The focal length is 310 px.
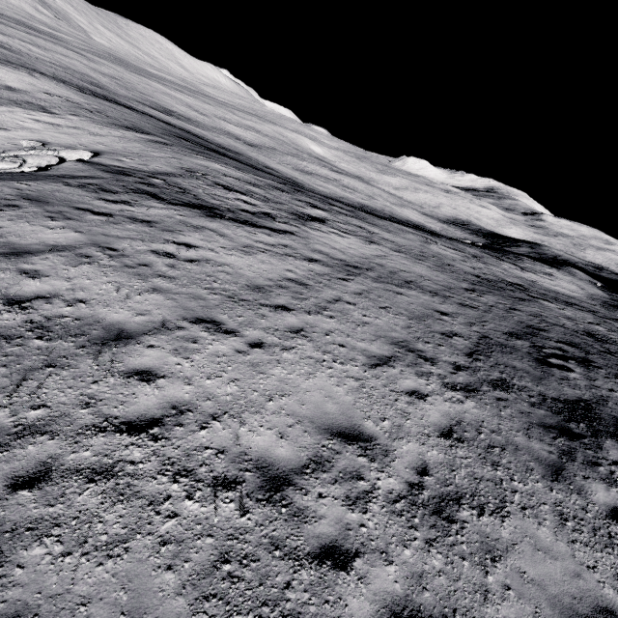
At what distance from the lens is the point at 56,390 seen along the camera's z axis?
15.7 feet

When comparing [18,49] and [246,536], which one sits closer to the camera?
[246,536]

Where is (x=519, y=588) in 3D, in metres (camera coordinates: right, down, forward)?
(2.98, 3.95, 4.37)

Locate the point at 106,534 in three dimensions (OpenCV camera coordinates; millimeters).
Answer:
(-2344, 2612, 3580)

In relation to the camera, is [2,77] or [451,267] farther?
[2,77]

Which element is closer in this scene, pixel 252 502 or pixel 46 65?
pixel 252 502

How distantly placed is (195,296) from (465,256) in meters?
25.2

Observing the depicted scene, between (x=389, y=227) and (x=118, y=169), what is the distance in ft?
62.5

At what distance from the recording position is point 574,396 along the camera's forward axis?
9.29m

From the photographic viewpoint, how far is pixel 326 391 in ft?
21.3

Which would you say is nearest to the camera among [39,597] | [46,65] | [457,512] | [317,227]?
[39,597]

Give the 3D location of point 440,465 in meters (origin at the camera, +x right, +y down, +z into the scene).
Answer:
(2.48, 2.95, 5.81)

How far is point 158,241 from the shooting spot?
9758 mm

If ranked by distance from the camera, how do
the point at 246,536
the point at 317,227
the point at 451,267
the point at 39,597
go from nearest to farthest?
the point at 39,597, the point at 246,536, the point at 317,227, the point at 451,267

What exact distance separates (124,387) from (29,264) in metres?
4.65

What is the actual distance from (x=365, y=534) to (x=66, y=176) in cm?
1663

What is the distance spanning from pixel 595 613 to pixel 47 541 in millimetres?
7178

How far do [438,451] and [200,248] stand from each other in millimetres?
8862

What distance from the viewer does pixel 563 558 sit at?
489 cm

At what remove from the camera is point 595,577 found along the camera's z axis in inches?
187

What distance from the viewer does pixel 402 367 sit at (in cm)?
805

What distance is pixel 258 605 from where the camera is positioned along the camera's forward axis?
3.44 metres

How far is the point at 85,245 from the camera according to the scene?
27.6 feet
